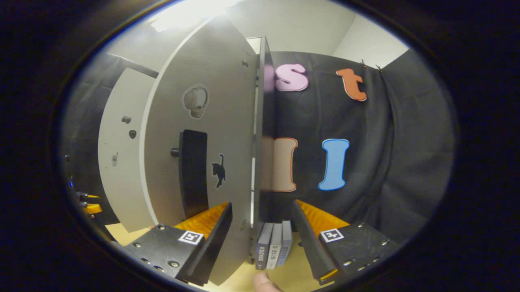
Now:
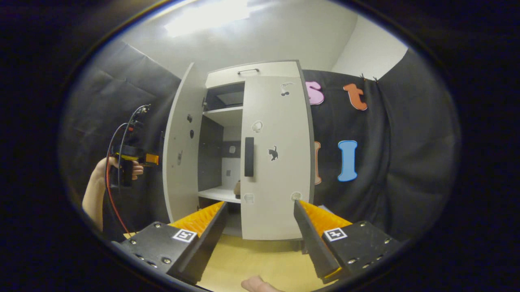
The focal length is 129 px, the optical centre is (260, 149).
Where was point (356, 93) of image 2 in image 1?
[354, 79]
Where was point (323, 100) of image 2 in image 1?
[308, 85]
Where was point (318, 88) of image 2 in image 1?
[302, 71]
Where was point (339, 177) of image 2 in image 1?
[321, 185]
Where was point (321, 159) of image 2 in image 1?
[298, 161]
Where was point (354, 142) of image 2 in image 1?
[345, 142]
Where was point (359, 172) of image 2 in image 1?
[348, 179]
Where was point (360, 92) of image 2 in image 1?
[359, 79]
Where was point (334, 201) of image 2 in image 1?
hidden
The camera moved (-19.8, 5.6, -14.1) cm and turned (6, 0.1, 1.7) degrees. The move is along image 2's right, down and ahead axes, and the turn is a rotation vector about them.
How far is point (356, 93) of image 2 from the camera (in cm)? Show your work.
Match in image 1: (354, 79)
Lens distortion: too large to triangulate
Depth by eye ≈ 71.7 cm
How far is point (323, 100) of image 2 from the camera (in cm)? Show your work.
Match in image 1: (308, 85)
Lens distortion: too large to triangulate
Depth by eye ≈ 77.7 cm
